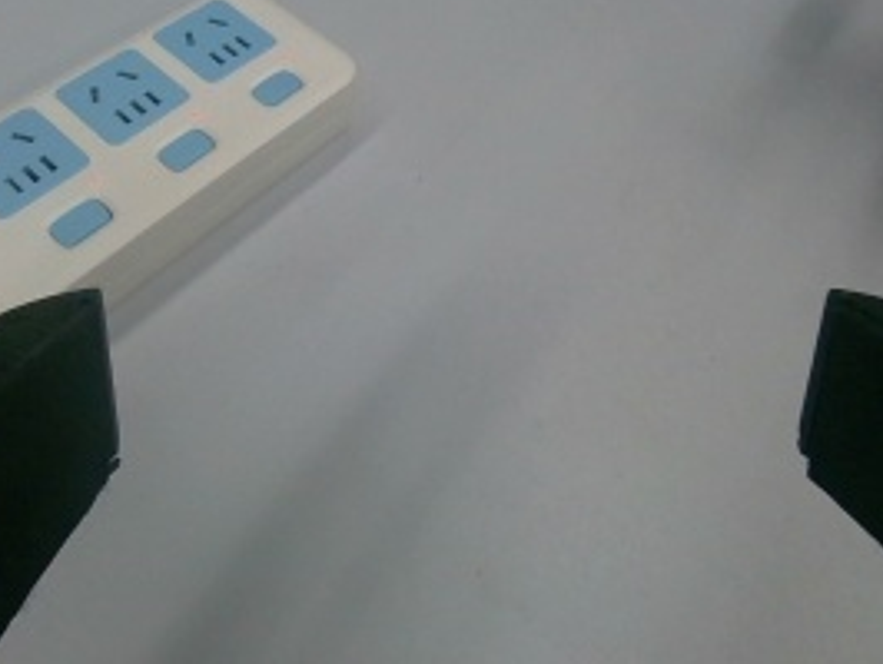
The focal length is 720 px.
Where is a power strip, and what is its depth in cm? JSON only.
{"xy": [84, 184], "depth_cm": 23.0}
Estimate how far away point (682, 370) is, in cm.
25.6
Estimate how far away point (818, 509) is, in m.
0.23
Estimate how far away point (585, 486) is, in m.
0.23
